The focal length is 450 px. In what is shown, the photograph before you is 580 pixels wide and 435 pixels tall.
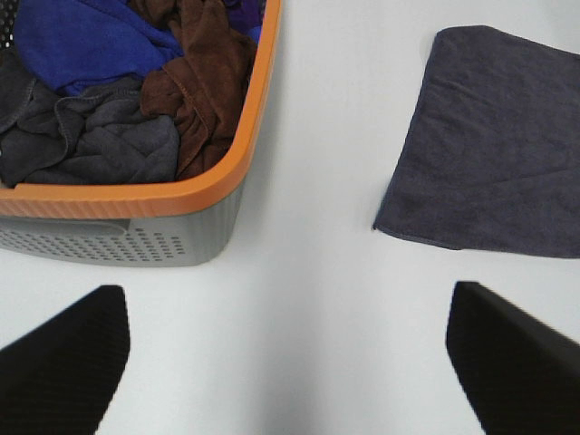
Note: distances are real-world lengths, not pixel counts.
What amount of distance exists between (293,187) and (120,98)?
0.599ft

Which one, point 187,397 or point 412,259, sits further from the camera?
point 412,259

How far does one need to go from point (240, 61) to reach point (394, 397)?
1.073 ft

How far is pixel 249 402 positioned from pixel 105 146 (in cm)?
24.4

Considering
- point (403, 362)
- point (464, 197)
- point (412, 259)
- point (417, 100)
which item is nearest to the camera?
point (403, 362)

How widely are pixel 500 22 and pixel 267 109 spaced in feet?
1.12

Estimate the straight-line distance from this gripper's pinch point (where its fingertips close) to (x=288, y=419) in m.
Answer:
0.29

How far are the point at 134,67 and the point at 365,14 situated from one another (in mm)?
304

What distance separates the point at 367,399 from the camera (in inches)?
15.08

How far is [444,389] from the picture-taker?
1.292 ft

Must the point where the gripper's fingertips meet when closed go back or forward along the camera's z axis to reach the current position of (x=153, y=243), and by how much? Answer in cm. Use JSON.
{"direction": "forward", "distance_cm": 20.9}

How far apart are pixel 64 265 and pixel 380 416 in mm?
304

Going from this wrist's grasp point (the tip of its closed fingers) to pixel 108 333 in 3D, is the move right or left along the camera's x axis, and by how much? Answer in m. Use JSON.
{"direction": "left", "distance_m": 0.043}

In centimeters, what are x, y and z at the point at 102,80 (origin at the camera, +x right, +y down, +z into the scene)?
(-16.9, -10.7, 41.2)

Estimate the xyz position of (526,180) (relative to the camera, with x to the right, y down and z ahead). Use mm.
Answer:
(257, -18, 488)

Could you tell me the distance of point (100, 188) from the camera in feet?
0.76

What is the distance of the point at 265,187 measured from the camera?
17.95 inches

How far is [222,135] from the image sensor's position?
38.7 cm

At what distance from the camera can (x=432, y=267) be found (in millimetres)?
440

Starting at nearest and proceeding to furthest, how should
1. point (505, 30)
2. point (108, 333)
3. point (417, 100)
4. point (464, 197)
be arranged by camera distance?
point (108, 333), point (464, 197), point (417, 100), point (505, 30)

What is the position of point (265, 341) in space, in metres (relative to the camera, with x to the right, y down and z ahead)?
(-0.020, 0.126, 0.393)

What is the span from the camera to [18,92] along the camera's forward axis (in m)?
0.40

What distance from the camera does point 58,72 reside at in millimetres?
400

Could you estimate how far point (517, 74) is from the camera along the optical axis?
0.55 meters

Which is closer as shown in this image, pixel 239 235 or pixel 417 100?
pixel 239 235

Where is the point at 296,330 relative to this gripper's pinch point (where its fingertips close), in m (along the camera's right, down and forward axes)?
(0.008, 0.087, 0.280)
